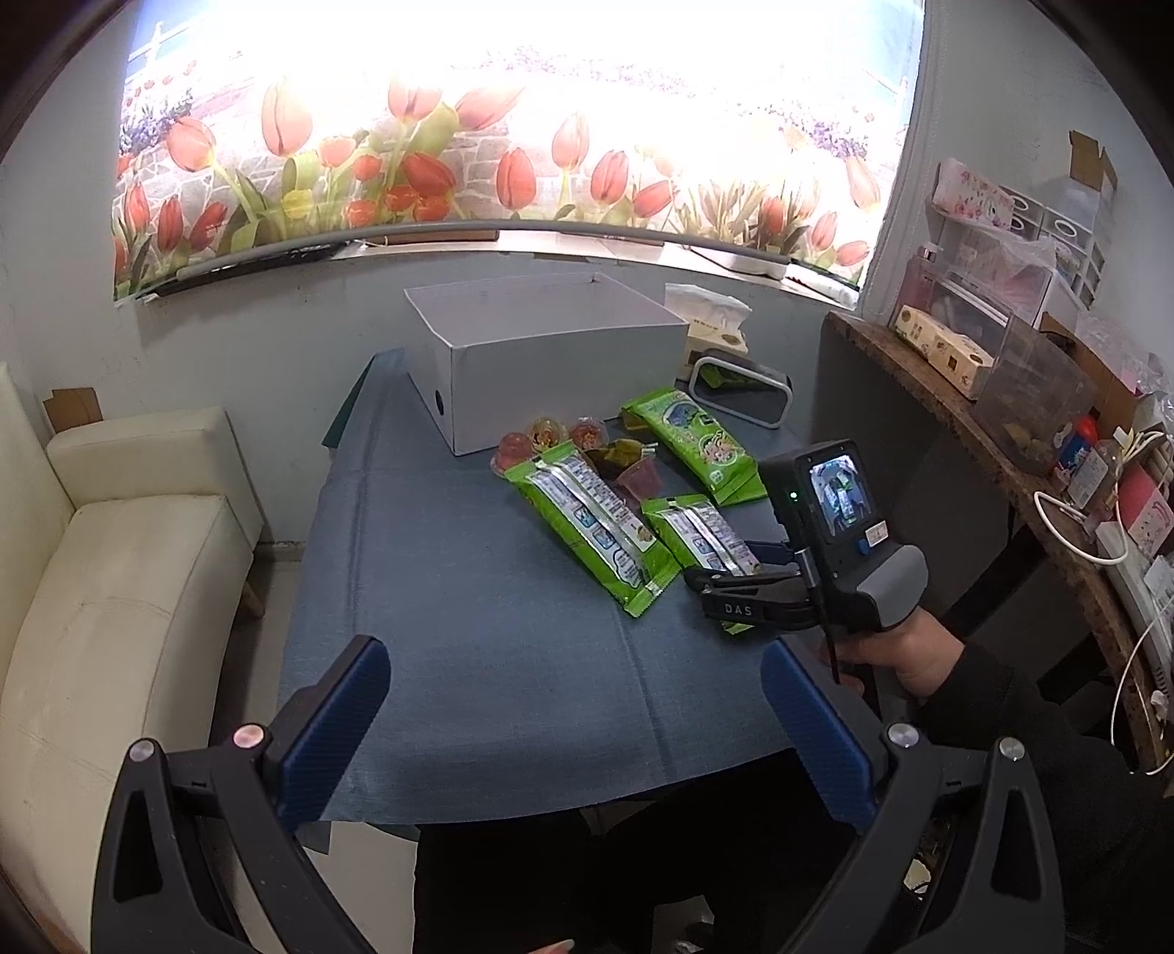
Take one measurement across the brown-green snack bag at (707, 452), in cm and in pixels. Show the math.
Actual size ≈ 14.1 cm
Opposite edges: (645, 395), (742, 484)
Size in the image = √((742 - 645)² + (484 - 395)²) = 132 px
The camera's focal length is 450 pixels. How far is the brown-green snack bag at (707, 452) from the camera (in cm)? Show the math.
Depth = focal length × actual size / size in the image = 450 × 14.1 / 132 = 48.1 cm
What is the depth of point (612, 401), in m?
0.505
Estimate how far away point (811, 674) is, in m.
0.087
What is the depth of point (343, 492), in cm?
38.2
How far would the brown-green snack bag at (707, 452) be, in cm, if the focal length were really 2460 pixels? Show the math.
Depth = focal length × actual size / size in the image = 2460 × 14.1 / 132 = 262.8 cm
